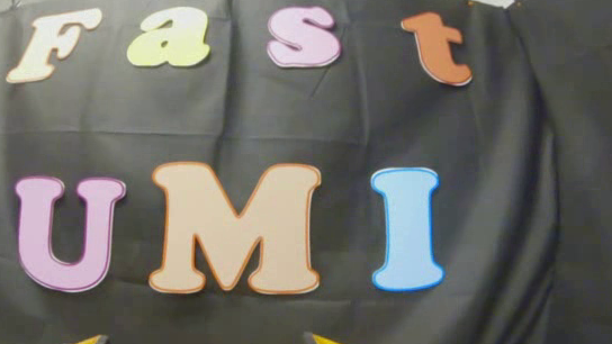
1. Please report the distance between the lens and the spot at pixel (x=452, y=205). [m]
The depth is 0.794 m.
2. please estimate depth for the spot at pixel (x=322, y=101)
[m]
0.849 m, roughly.
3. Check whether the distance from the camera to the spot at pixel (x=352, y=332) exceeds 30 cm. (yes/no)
Yes.
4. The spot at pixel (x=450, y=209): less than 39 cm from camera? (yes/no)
No.
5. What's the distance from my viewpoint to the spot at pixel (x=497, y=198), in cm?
Around 79.5 cm.
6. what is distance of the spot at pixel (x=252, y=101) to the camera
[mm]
833 mm, roughly.
